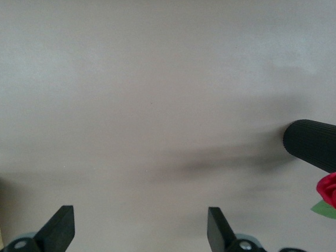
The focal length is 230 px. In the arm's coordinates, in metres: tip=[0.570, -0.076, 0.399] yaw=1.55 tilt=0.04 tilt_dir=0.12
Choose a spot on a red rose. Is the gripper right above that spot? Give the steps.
Red rose: pixel (333, 189)
Spot straight below the gripper: (151, 128)
Offset right in the image: about 0.214 m
Offset up in the image: about -0.027 m
Image right, in the arm's axes = (cos(yaw), sin(yaw)) = (cos(1.55), sin(1.55)) = (0.021, 1.000)
Image up, in the arm's axes = (-sin(yaw), cos(yaw)) = (-1.000, 0.021)
Move = offset right * image right + offset up * image up = 0.214 * (0.021, 1.000) + (-0.027) * (-1.000, 0.021) = (0.031, 0.213) m
New position = tip + move = (0.570, -0.076) + (0.031, 0.213) = (0.601, 0.137) m
Length of the move = sqrt(0.031^2 + 0.213^2) = 0.215 m
Lined up (within 0.02 m)? 0.215 >= 0.02, so no
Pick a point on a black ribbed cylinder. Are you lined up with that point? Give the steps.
Black ribbed cylinder: pixel (316, 146)
Spot straight below the gripper: (151, 128)
Offset right in the image: about 0.329 m
Offset up in the image: about -0.021 m
Image right, in the arm's axes = (cos(yaw), sin(yaw)) = (cos(1.55), sin(1.55)) = (0.021, 1.000)
Image up, in the arm's axes = (-sin(yaw), cos(yaw)) = (-1.000, 0.021)
Move = offset right * image right + offset up * image up = 0.329 * (0.021, 1.000) + (-0.021) * (-1.000, 0.021) = (0.028, 0.329) m
New position = tip + move = (0.570, -0.076) + (0.028, 0.329) = (0.598, 0.253) m
Length of the move = sqrt(0.028^2 + 0.329^2) = 0.330 m
Lined up (within 0.02 m)? 0.330 >= 0.02, so no
